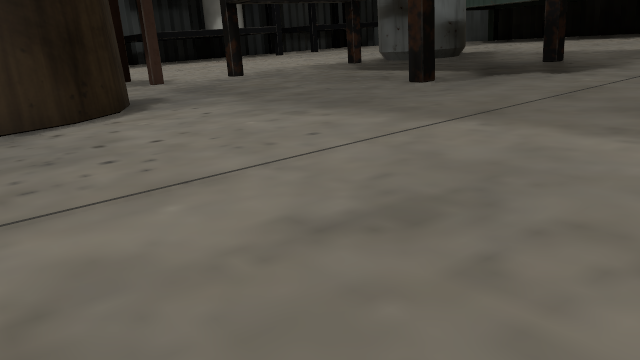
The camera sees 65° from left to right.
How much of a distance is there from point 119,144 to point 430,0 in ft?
2.00

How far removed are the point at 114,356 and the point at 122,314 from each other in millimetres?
26

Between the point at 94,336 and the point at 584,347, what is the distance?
0.487ft

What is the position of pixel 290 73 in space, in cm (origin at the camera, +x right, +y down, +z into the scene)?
(-8.3, -30.1, 142.1)

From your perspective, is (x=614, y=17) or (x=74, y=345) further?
(x=614, y=17)

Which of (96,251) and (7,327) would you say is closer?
(7,327)

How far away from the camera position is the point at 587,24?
297.1 cm

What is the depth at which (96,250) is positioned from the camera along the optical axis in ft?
0.77

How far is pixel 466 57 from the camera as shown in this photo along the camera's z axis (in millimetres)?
1613

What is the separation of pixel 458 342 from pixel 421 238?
0.08 meters

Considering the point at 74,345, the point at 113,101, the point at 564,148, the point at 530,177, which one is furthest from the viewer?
the point at 113,101

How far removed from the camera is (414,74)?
2.996 ft

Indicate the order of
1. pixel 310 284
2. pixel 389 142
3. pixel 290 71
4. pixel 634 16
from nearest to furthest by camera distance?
pixel 310 284 < pixel 389 142 < pixel 290 71 < pixel 634 16

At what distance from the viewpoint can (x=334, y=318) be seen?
0.536 feet

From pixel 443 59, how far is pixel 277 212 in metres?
1.44

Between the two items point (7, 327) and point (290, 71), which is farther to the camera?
point (290, 71)

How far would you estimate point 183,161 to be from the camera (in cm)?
40.6

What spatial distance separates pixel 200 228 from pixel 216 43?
3.83 meters

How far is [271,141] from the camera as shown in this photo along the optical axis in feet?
1.52

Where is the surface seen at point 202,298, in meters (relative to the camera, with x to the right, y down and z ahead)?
(-0.043, 0.043, 0.182)

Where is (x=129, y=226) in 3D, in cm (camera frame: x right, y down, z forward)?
(-10.0, 2.4, 26.3)

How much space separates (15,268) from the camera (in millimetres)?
220

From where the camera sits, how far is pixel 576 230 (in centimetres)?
21.9
